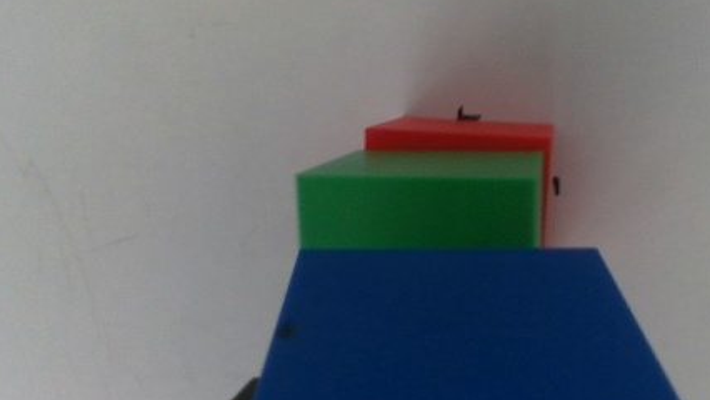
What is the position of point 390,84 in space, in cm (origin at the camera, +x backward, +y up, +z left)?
(-24.1, 3.7, -1.1)

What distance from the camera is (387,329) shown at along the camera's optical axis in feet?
0.357

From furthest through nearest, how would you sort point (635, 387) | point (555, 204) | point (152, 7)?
point (152, 7), point (555, 204), point (635, 387)

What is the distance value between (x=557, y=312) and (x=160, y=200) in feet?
0.590

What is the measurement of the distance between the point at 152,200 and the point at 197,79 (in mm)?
45

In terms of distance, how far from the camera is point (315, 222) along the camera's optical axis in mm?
155

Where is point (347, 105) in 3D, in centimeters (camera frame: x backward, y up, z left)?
(-24.6, 3.0, 0.2)

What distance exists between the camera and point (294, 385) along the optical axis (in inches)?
3.75

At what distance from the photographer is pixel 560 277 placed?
0.126 meters

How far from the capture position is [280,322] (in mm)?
110

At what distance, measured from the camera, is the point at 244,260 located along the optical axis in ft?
0.859

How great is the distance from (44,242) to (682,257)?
0.708 ft

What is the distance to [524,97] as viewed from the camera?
22.8 cm

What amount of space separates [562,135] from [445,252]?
4.24 inches

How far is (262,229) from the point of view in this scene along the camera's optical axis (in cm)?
25.9

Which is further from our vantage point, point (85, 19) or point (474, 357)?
point (85, 19)

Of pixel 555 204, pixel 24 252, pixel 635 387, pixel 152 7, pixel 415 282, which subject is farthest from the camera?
pixel 24 252

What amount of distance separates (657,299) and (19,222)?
21.9 centimetres

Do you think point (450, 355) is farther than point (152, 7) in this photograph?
No

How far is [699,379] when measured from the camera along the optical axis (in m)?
0.236

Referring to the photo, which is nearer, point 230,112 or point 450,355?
point 450,355

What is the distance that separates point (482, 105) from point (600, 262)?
109 mm

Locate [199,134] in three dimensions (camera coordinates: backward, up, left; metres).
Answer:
(-0.260, 0.022, 0.052)
